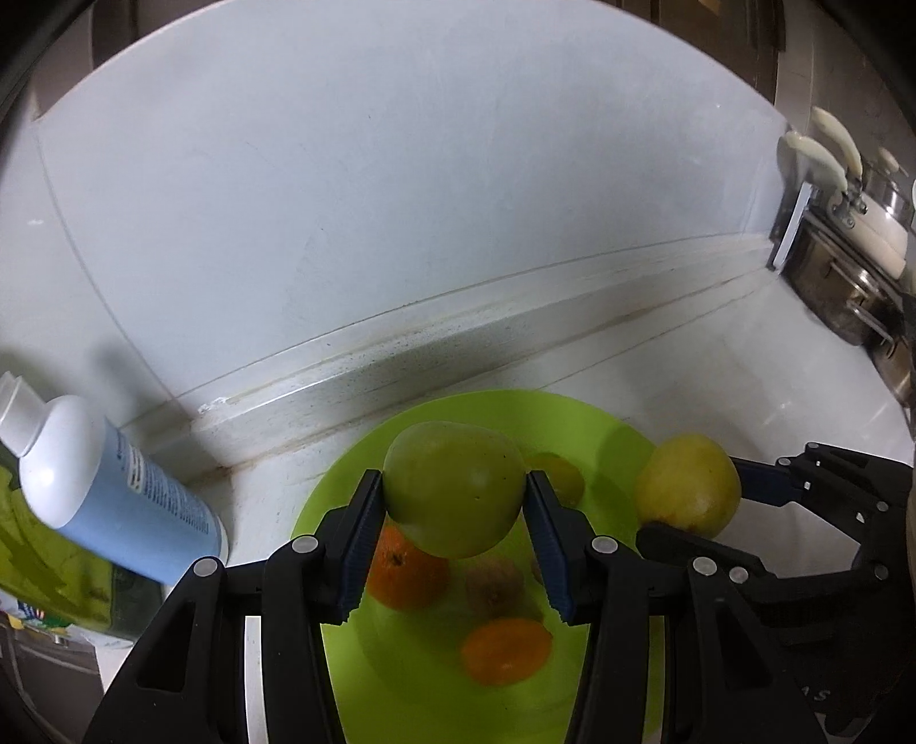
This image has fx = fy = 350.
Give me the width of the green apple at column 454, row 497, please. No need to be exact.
44 mm
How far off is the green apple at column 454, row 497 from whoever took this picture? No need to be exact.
95 mm
